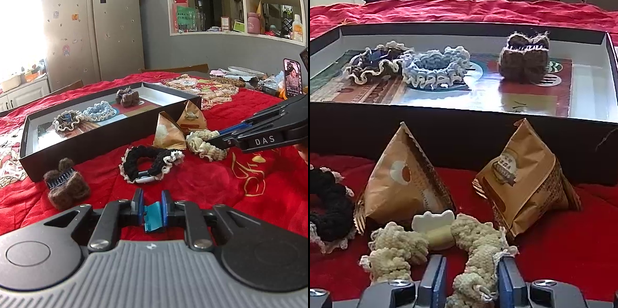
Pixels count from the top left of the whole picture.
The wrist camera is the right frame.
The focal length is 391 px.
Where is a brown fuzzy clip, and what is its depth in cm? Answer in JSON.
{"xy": [524, 56], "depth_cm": 32.8}
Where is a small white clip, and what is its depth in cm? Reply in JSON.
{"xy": [434, 229], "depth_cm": 17.4}
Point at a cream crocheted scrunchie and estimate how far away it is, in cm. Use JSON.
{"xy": [475, 261], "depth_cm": 14.3}
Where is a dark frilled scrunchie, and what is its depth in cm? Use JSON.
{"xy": [373, 63], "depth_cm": 36.2}
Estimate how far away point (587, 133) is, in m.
0.208
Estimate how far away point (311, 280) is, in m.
0.171
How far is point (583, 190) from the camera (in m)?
0.222
